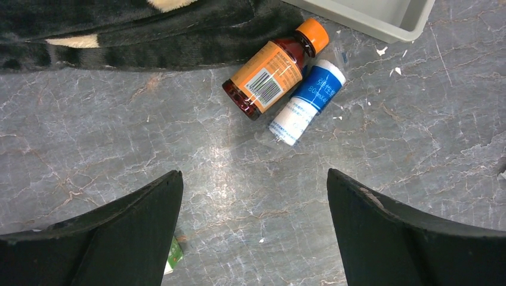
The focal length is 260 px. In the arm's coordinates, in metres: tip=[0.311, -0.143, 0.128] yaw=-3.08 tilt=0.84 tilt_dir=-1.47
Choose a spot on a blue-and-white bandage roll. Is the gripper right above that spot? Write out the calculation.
Blue-and-white bandage roll: pixel (313, 95)
Where the gripper would land: (260, 156)
Error right in the picture ≈ 0.048 m
Error up in the picture ≈ 0.058 m
Picture right, in the arm's axes = (cos(yaw), sin(yaw)) = (cos(-3.08), sin(-3.08)) = (-0.998, -0.062)
Picture up, in the arm's axes = (-sin(yaw), cos(yaw)) = (0.062, -0.998)
Move = error right * picture right + error up * picture up = 0.048 * (-0.998, -0.062) + 0.058 * (0.062, -0.998) = (-0.044, -0.061) m
Goal = tip + move = (0.311, -0.143) + (-0.044, -0.061) = (0.267, -0.204) m
Length of the move = sqrt((-0.044)^2 + (-0.061)^2) = 0.075 m
Lined up (within 0.02 m)? 0.075 >= 0.02, so no
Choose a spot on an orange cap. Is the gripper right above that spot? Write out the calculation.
Orange cap: pixel (311, 28)
Where the gripper would land: (260, 156)
Error right in the picture ≈ 0.045 m
Error up in the picture ≈ 0.113 m
Picture right, in the arm's axes = (cos(yaw), sin(yaw)) = (cos(-3.08), sin(-3.08)) = (-0.998, -0.062)
Picture up, in the arm's axes = (-sin(yaw), cos(yaw)) = (0.062, -0.998)
Move = error right * picture right + error up * picture up = 0.045 * (-0.998, -0.062) + 0.113 * (0.062, -0.998) = (-0.038, -0.116) m
Goal = tip + move = (0.311, -0.143) + (-0.038, -0.116) = (0.273, -0.259) m
Length of the move = sqrt((-0.038)^2 + (-0.116)^2) = 0.122 m
Lined up (within 0.02 m)? 0.122 >= 0.02, so no
